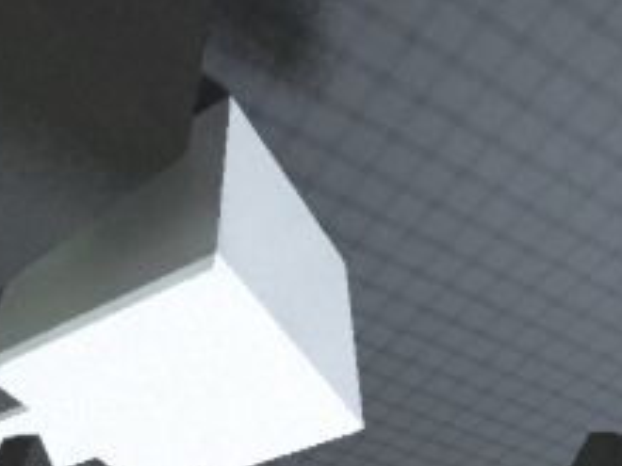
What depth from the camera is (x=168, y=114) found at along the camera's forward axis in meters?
0.084

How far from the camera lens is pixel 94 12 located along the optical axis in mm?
81

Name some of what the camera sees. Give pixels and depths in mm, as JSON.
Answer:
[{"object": "block", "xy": [188, 320], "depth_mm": 103}]

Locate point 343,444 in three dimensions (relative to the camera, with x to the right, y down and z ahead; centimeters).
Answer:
(1.0, 6.7, 20.8)

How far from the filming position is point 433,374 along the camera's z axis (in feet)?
0.617

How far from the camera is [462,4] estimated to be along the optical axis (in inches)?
4.95

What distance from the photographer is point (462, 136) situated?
0.466ft

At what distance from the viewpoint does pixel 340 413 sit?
11.9cm

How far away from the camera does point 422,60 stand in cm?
13.2

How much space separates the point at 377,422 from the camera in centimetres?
20.1
